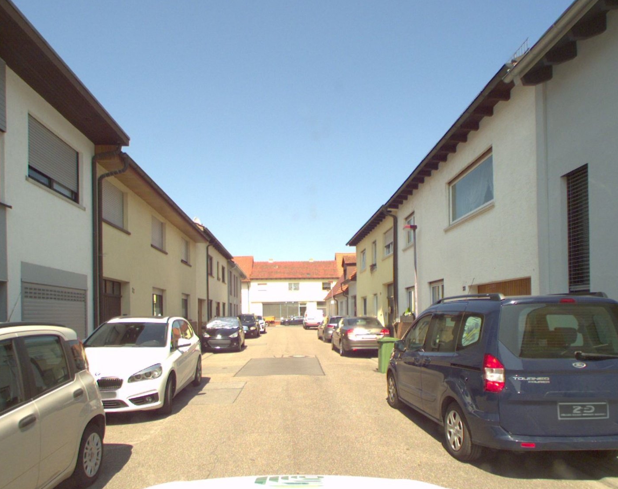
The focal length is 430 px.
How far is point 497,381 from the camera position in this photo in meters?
3.99

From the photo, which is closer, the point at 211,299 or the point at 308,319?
the point at 211,299

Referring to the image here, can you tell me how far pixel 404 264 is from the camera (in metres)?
17.7

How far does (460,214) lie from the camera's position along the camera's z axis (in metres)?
13.2

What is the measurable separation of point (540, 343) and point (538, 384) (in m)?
0.43

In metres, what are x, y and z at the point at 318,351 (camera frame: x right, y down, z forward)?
(0.40, 4.30, 17.01)

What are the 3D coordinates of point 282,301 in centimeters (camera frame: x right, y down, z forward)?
(-365, 796, 5897)

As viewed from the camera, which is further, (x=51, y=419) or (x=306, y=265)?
(x=306, y=265)

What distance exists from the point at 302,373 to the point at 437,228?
21.7 feet

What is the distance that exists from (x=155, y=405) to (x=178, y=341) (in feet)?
5.02

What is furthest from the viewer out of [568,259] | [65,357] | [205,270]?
[205,270]

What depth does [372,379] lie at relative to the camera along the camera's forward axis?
9.61 m

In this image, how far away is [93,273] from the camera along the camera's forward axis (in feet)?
34.3

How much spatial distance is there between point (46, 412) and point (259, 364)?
9.68 m

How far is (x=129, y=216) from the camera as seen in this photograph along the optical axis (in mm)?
13445

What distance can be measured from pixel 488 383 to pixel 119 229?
36.9ft

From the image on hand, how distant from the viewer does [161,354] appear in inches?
257

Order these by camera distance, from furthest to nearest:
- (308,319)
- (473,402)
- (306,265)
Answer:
(306,265)
(308,319)
(473,402)

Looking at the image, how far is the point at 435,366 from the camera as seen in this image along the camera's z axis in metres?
4.96

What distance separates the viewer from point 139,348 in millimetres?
6577

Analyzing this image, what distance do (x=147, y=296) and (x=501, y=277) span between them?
11.1m

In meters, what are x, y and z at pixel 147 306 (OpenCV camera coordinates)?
(-5.69, 2.15, 14.58)

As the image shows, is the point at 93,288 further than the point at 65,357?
Yes
